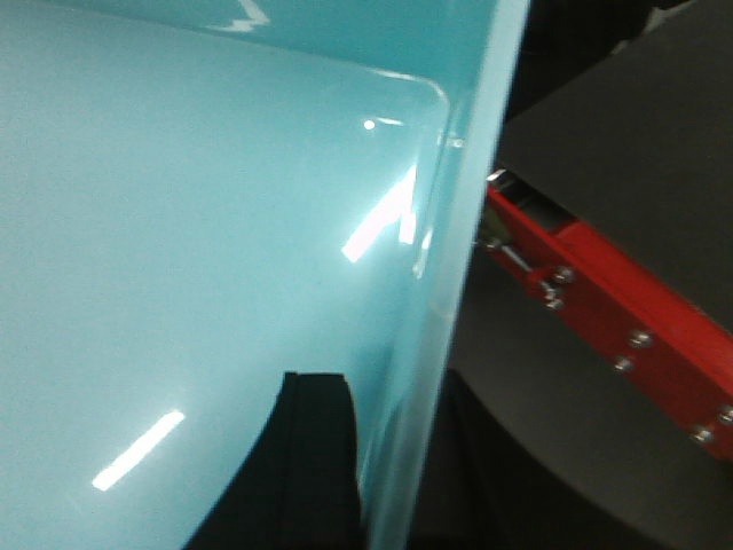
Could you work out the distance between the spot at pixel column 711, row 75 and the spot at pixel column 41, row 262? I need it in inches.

24.3 inches

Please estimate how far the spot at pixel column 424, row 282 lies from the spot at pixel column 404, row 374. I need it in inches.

0.9 inches

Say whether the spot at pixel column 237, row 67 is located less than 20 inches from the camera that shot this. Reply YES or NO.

YES

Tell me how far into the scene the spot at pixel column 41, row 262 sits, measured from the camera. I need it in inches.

7.1 inches

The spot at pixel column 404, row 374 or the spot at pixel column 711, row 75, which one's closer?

The spot at pixel column 404, row 374

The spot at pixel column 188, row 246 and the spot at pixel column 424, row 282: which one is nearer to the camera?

The spot at pixel column 424, row 282

